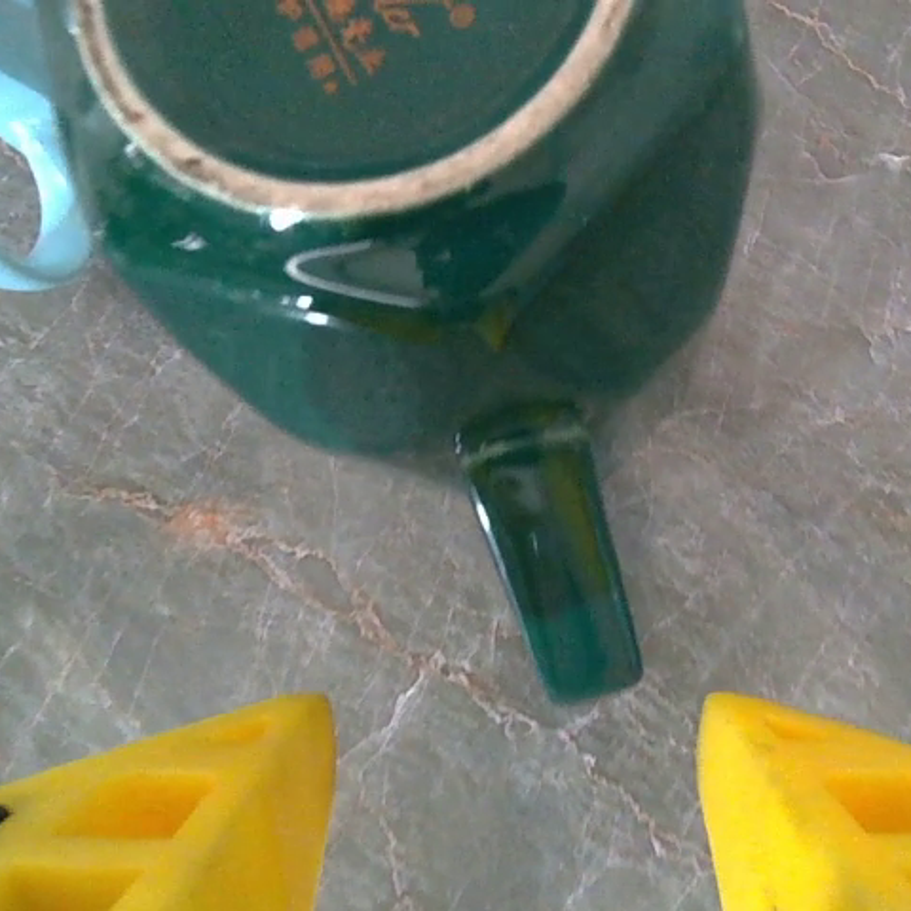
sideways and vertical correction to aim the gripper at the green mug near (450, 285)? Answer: left: 0.2 in; up: 2.3 in
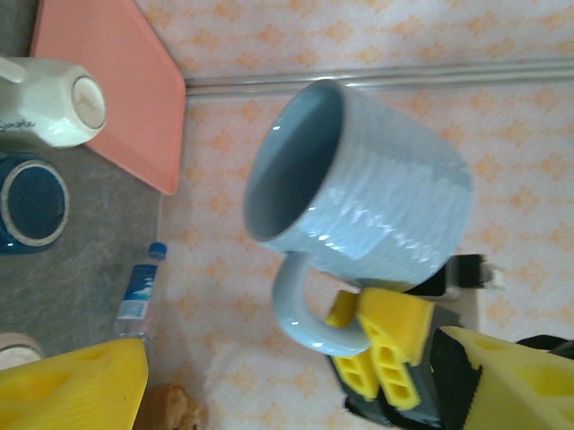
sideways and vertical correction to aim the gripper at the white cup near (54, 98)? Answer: left: 7.4 in; up: 1.4 in
